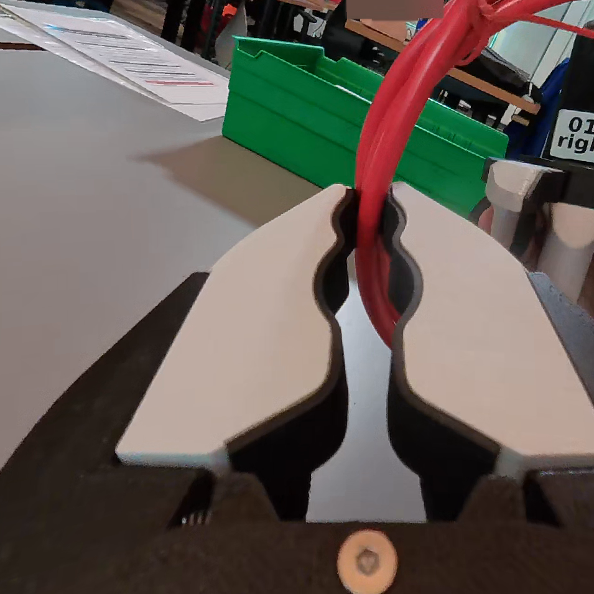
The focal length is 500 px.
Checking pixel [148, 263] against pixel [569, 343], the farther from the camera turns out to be pixel [148, 263].
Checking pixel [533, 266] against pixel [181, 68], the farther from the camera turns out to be pixel [181, 68].
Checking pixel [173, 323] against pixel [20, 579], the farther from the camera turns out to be pixel [173, 323].
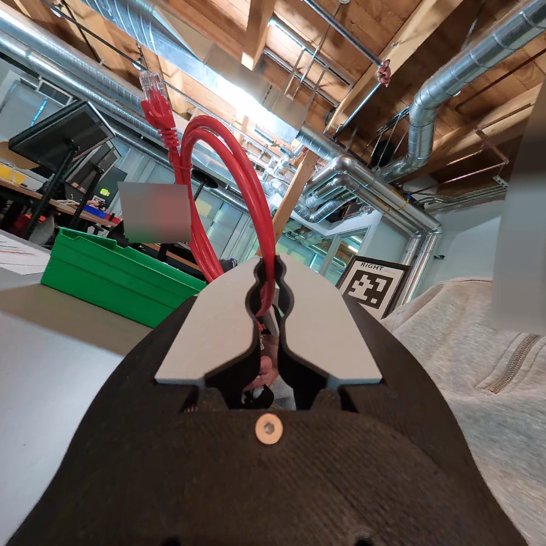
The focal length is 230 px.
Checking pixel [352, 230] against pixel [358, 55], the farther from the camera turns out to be pixel [352, 230].
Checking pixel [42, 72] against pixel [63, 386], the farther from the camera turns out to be pixel [42, 72].
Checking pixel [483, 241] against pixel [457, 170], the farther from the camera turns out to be pixel [457, 170].
